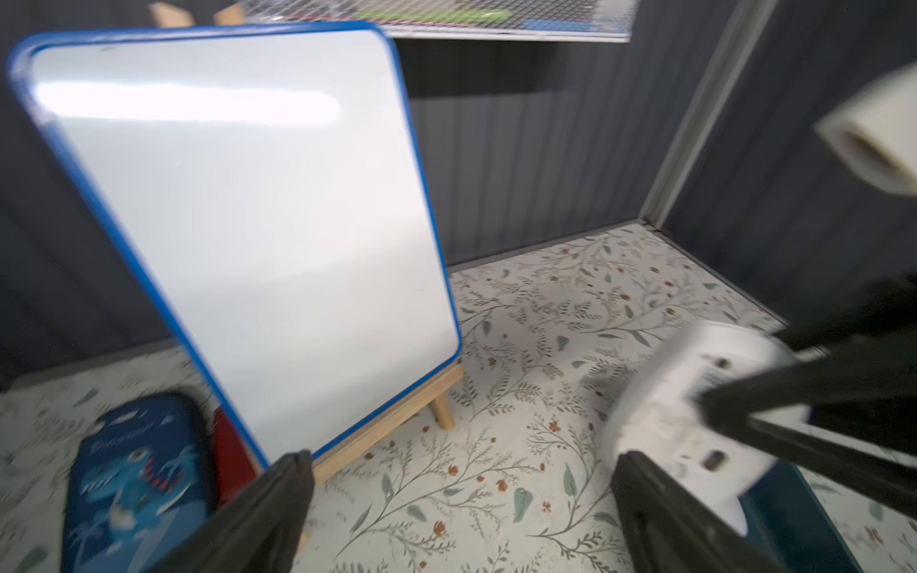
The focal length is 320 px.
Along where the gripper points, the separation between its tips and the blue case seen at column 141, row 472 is 139 mm.
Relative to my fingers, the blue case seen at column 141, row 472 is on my left.
